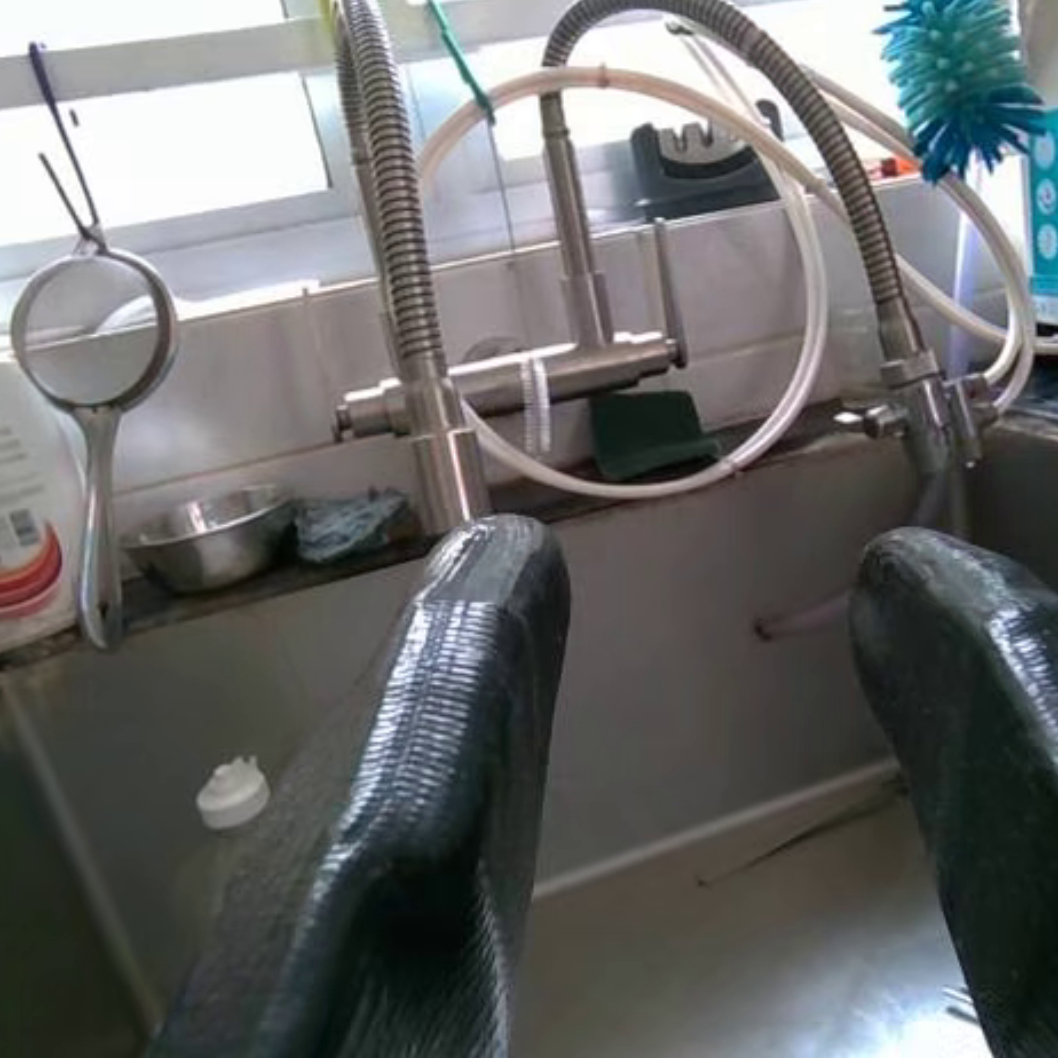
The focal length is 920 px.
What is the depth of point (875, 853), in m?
0.55
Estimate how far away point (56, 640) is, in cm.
44.3
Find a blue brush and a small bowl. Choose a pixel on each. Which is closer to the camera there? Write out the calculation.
Blue brush: at (951, 51), depth ≈ 40.1 cm
Small bowl: at (209, 543), depth ≈ 45.2 cm
Depths: 40.1 < 45.2
Closer: blue brush
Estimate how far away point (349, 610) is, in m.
0.48
